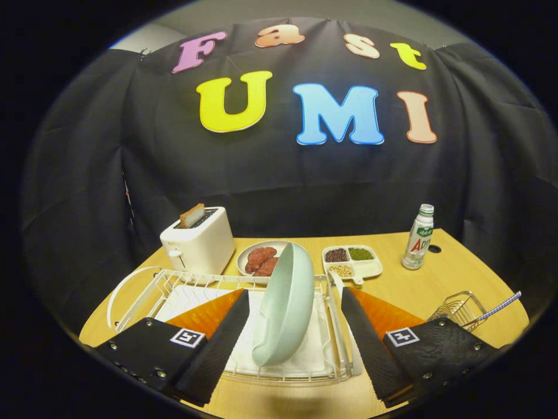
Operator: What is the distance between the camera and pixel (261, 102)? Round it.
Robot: 62 cm.
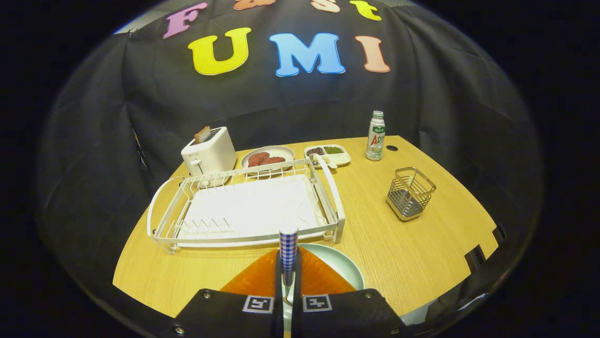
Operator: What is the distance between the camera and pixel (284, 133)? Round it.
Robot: 85 cm.
